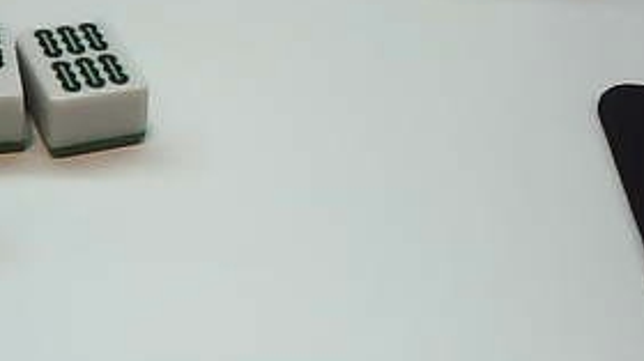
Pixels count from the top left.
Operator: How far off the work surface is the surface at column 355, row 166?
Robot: 0.0 centimetres.
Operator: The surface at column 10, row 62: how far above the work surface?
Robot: 2.2 centimetres.
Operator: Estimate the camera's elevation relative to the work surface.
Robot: 20.3 centimetres.
